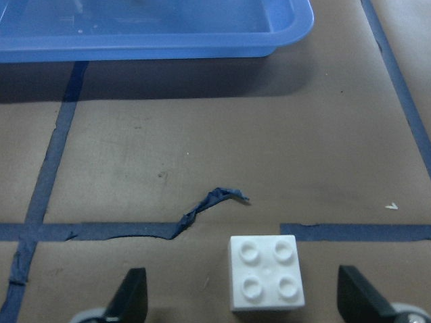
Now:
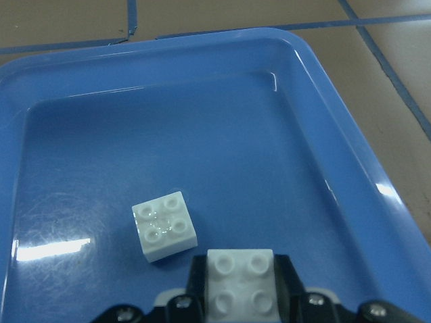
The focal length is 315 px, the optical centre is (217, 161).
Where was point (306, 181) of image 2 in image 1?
out of view
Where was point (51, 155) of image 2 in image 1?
out of view
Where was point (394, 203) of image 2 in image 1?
out of view
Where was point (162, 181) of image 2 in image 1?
out of view
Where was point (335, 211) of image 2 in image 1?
out of view
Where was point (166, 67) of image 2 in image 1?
out of view
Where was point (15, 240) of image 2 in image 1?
out of view
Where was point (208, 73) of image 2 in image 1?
out of view
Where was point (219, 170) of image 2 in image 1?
out of view
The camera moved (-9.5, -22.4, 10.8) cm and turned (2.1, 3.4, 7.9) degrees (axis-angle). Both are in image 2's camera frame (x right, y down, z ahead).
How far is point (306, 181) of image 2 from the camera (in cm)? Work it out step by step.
Same point in image 1: out of view, so can't triangulate
Estimated depth ≈ 22.9 cm
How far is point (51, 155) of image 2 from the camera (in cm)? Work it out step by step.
Same point in image 1: out of view, so can't triangulate
Estimated depth ≈ 23.8 cm
